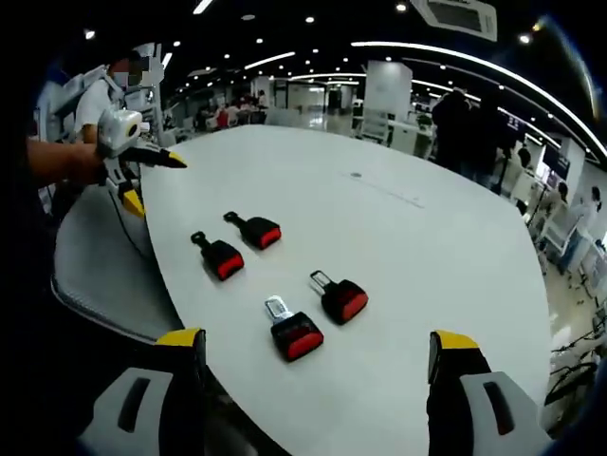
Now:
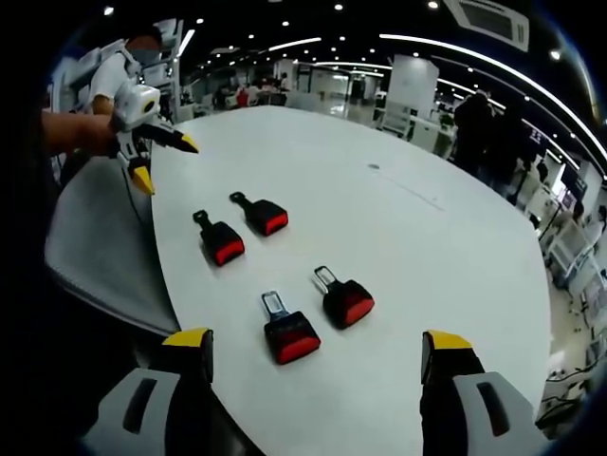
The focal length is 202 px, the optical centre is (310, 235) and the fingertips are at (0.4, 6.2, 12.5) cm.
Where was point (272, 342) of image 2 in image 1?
[280, 342]
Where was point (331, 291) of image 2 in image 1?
[327, 291]
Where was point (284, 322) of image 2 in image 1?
[289, 323]
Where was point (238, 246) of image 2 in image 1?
[237, 261]
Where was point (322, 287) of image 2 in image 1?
[319, 289]
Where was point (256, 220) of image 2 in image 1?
[251, 236]
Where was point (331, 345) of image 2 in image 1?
[333, 340]
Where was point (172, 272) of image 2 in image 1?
[177, 290]
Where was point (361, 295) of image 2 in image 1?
[356, 292]
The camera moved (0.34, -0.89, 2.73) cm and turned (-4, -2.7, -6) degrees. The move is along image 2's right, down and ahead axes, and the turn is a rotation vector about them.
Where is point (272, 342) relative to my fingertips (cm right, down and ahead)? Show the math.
In image 1: (280, 342)
Lens distortion: significant, but it mostly cancels in the depth
Corrected for the turn = (280, 342) rotated by (4, 2.7, 6) degrees = (281, 321)
Shift in y = 321 - 342 = -21 px
Pixels from centre = 321 - 235 = 86 px
Depth = (focal length * move down - pixels from centre * move ahead) / shift = (202 * (-0.89) - 86 * 2.73) / (-21) = (-179.78 - 234.78) / (-21) = -414.56 / (-21) = 19.7 cm
Right of the camera ~ -4.2 cm
Down from the camera ~ 11.7 cm
Offset = (right, down, depth) - fingertips = (-4.2, 11.7, 19.7) - (0.4, 6.2, 12.5) = (-4.6, 5.5, 7.2) cm
Would closing now pinch that exact spot? no
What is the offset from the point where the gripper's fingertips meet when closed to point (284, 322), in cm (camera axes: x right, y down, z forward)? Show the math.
In image 1: (289, 323)
Lens distortion: small
Corrected for the turn = (289, 323) rotated by (4, 2.7, 6) degrees = (291, 304)
Shift in y = 304 - 322 = -18 px
Pixels from centre = 304 - 235 = 69 px
Depth = (focal length * move down - pixels from centre * move ahead) / shift = (202 * (-0.89) - 69 * 2.73) / (-18) = (-179.78 - 188.37) / (-18) = -368.15 / (-18) = 20.5 cm
Right of the camera ~ -2.8 cm
Down from the camera ~ 9.5 cm
Offset = (right, down, depth) - fingertips = (-2.8, 9.5, 20.5) - (0.4, 6.2, 12.5) = (-3.2, 3.3, 8.0) cm
Would closing now pinch that exact spot? no
